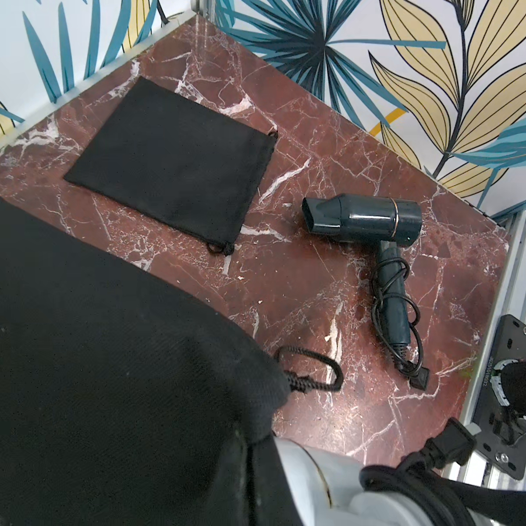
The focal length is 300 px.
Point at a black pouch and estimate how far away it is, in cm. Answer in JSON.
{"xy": [174, 159], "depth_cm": 44.0}
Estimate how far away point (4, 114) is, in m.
0.423
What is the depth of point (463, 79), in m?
0.457
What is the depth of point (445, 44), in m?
0.442
